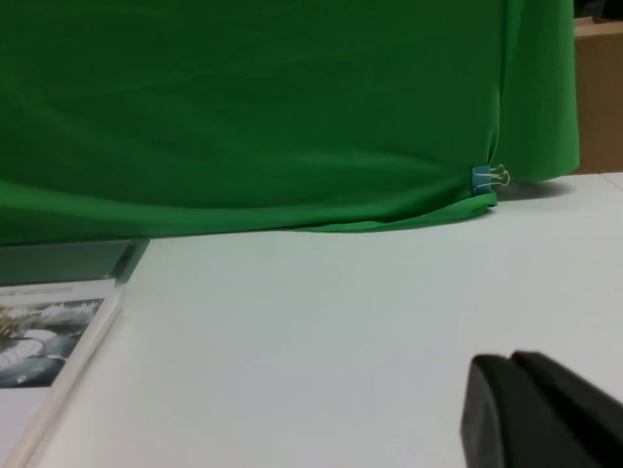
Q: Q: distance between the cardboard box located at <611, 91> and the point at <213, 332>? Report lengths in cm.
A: Roughly 53.2cm.
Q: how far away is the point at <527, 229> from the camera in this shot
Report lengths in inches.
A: Estimated at 24.1in.
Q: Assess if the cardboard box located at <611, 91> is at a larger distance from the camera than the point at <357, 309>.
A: Yes
